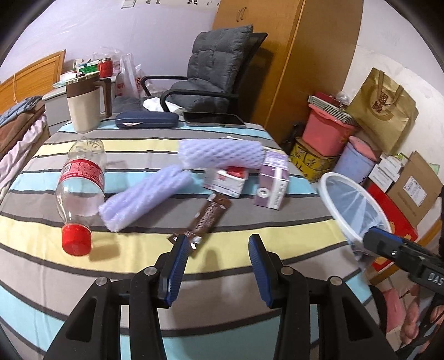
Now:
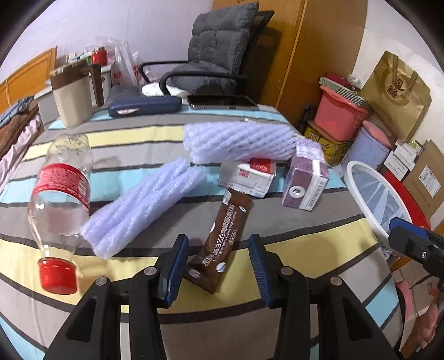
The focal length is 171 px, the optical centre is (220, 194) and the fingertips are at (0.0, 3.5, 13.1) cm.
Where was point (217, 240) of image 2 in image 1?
[198, 223]
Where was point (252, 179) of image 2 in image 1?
[228, 183]
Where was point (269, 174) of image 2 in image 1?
[241, 179]
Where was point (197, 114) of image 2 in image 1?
[191, 130]
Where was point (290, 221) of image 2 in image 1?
[259, 216]
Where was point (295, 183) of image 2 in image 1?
[261, 186]
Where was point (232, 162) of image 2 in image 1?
[212, 169]
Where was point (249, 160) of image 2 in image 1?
[226, 167]
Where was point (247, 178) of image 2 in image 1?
[224, 182]
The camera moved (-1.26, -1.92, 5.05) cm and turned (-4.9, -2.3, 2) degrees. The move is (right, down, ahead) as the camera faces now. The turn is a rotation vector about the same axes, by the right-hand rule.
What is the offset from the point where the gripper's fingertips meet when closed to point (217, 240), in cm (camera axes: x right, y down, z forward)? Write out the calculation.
Match in image 1: (198, 223)
Lens distortion: small
Corrected for the turn = (198, 223) rotated by (4.9, 2.3, -2) degrees = (206, 209)
Shift in y = 209 - 240 = -31 px
Pixels from centre = 209 - 194 = 15 px
Depth = (focal length * move down - pixels from centre * move ahead) / shift = (171 * (-1.92) - 15 * 5.05) / (-31) = (-328.32 - 75.75) / (-31) = -404.07 / (-31) = 13.0 cm
Right of the camera = (x - centre x) * depth / focal length = (217 - 220) * 13.0 / 171 = -0.2 cm
Down from the camera = (y - centre y) * depth / focal length = (240 - 194) * 13.0 / 171 = 3.5 cm
From the fingertips = (right, down, depth) - fingertips = (-0.2, 3.5, 13.0) - (0.0, 3.5, 13.1) = (-0.2, 0.0, -0.1) cm
Between the fingers? yes
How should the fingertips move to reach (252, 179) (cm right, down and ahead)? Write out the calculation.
Match in image 1: (228, 183)
Lens distortion: small
Corrected for the turn = (228, 183) rotated by (4.9, 2.3, -2) degrees = (234, 168)
Shift in x = 234 - 252 = -18 px
Pixels from centre = 234 - 220 = 14 px
Depth = (focal length * move right - pixels from centre * move ahead) / shift = (171 * (-1.26) - 14 * 5.05) / (-18) = (-215.46 - 70.7) / (-18) = -286.16 / (-18) = 15.9 cm
Right of the camera = (x - centre x) * depth / focal length = (252 - 220) * 15.9 / 171 = 3.0 cm
Down from the camera = (y - centre y) * depth / focal length = (179 - 194) * 15.9 / 171 = -1.4 cm
From the fingertips = (right, down, depth) - fingertips = (3.0, -1.4, 15.9) - (0.0, 3.5, 13.1) = (3.0, -4.9, 2.8) cm
Between the fingers? no
